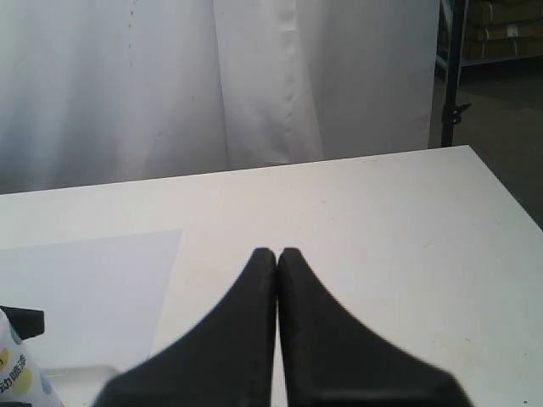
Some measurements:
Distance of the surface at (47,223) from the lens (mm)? 598 mm or so.
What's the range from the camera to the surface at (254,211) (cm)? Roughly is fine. Estimated at 57 cm.
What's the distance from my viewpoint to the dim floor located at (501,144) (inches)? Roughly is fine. Approximately 92 in.
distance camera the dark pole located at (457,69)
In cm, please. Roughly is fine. The depth is 90 cm.
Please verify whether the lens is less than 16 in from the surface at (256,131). No.
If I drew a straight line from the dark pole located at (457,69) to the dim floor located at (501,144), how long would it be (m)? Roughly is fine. It comes to 1.69 m.
